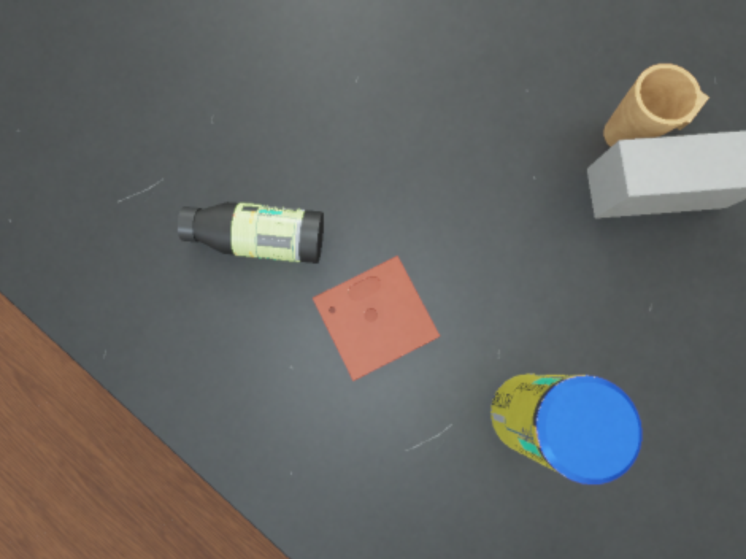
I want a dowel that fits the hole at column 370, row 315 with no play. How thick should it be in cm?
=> 1.2 cm.
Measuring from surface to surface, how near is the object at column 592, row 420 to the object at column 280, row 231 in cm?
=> 18.8 cm.
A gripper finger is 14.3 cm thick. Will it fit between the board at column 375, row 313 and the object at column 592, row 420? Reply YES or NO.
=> NO.
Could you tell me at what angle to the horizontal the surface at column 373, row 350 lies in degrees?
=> 0 degrees.
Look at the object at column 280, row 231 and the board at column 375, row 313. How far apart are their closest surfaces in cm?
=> 2.5 cm.
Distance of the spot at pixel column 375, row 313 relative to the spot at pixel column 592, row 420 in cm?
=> 19.4 cm.
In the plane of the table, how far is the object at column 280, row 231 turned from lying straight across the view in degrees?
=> 6 degrees.
